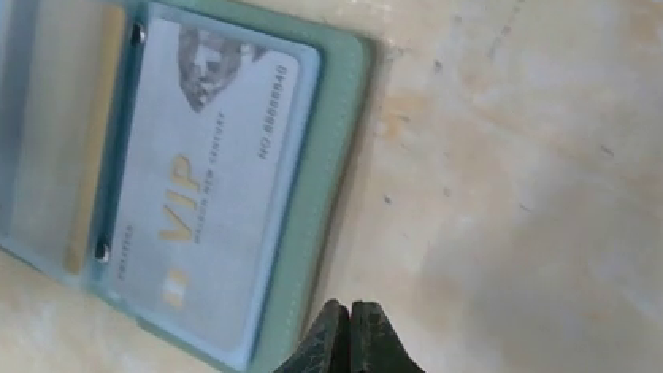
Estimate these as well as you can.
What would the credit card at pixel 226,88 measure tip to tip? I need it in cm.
9.1 centimeters
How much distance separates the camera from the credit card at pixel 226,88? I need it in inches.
7.4 inches
